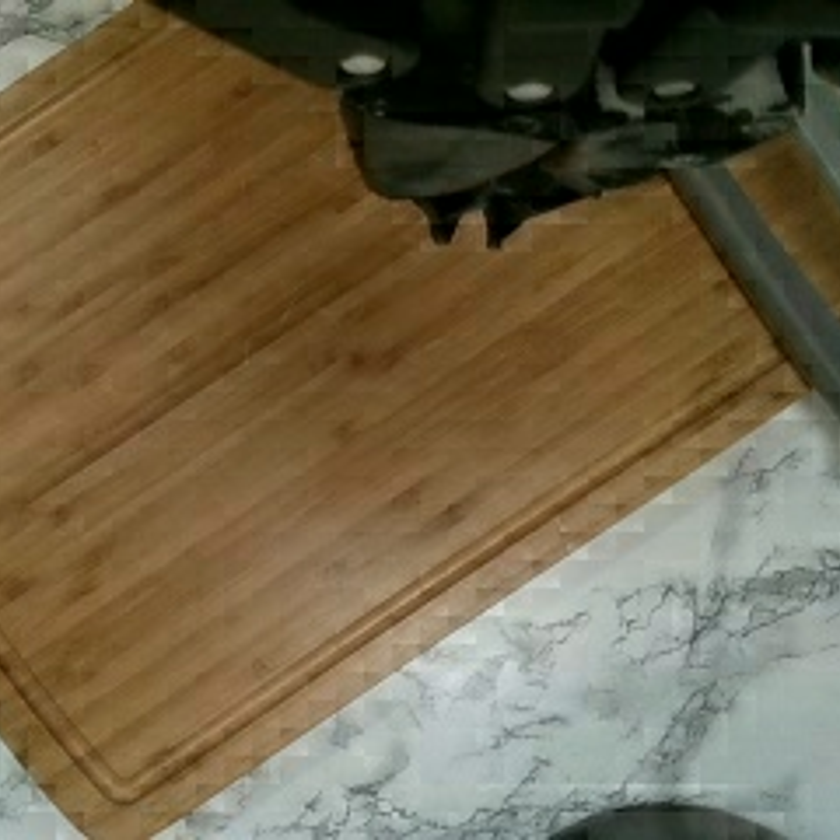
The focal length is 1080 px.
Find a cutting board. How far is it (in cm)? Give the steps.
Pixel: (232, 428)
Edge pixels: (59, 56), (446, 627)
Size in pixels = √((446 − 59)² + (627 − 56)²) = 690 px
Physical size ≈ 28.5 cm
Distance = focal length × physical size / size in pixels = 1080 × 28.5 / 690 = 44.6 cm
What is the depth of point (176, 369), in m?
0.44
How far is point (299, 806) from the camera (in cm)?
42.8
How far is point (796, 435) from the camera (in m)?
0.43
